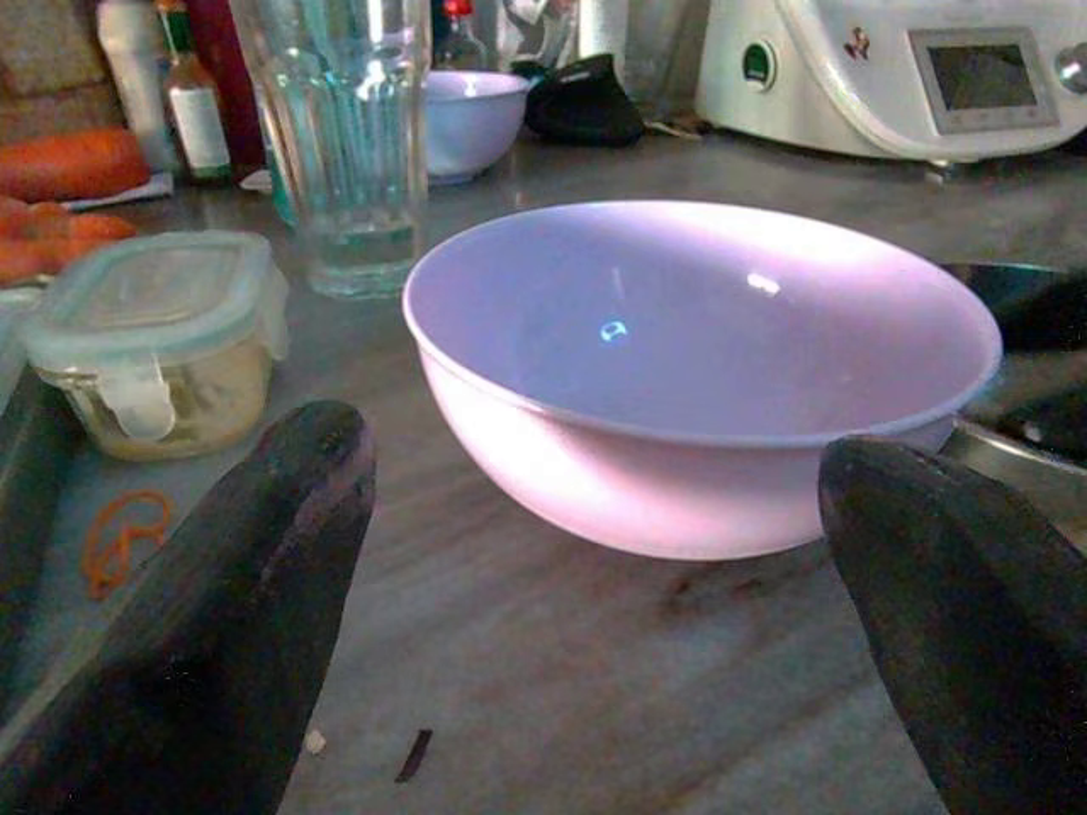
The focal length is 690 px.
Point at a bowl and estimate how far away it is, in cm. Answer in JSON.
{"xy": [651, 365], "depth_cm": 22.4}
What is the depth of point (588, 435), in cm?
13.0
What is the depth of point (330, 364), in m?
0.257
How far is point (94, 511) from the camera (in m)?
0.186
